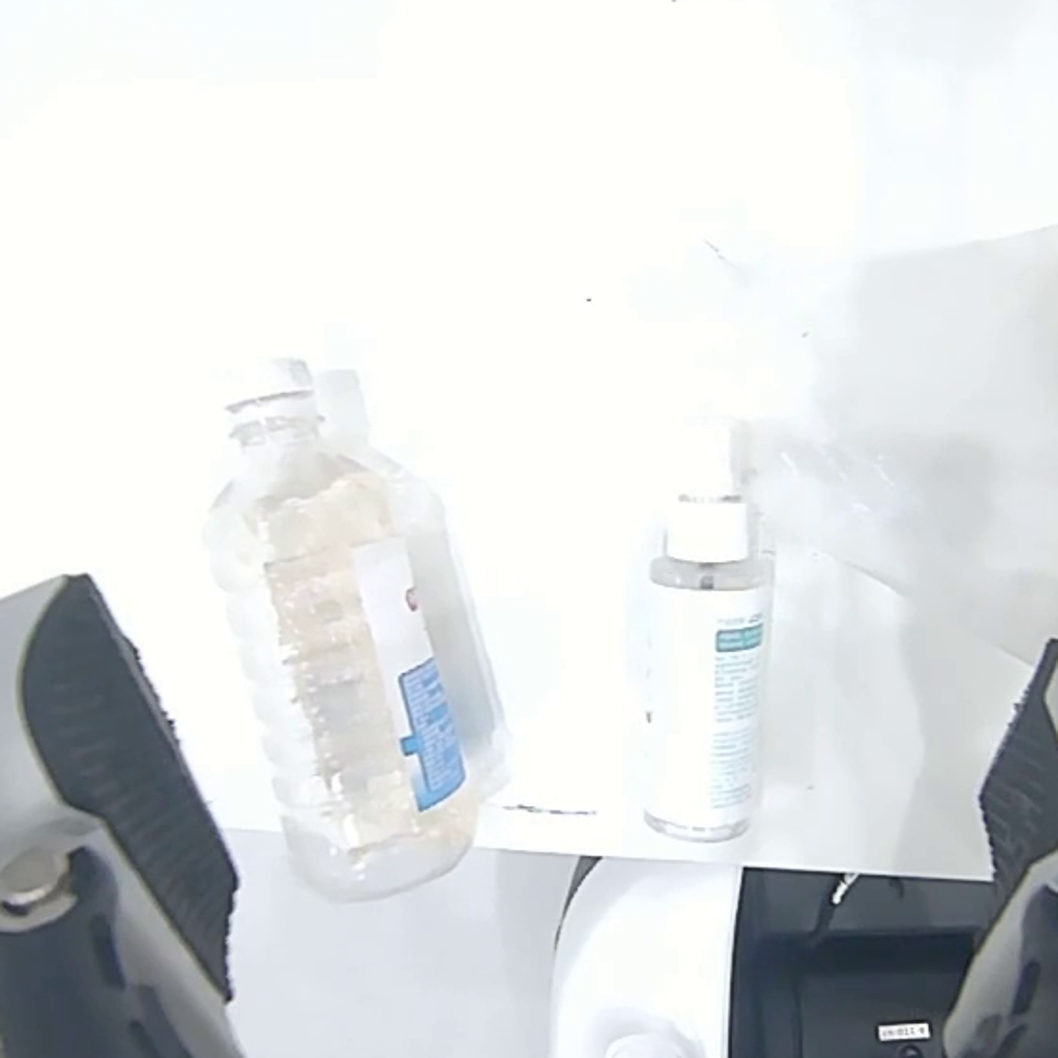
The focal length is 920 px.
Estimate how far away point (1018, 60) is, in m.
0.279
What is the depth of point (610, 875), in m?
0.732
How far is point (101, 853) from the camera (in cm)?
8.4
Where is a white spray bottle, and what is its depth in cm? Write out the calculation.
Pixel: (704, 677)
Edges: (690, 841), (720, 453)
Span in pixels = √((720 − 690)² + (841 − 453)²) = 389 px
Physical span ≈ 13.0 cm
Distance = focal length × physical span / span in pixels = 920 × 13.0 / 389 = 30.7 cm
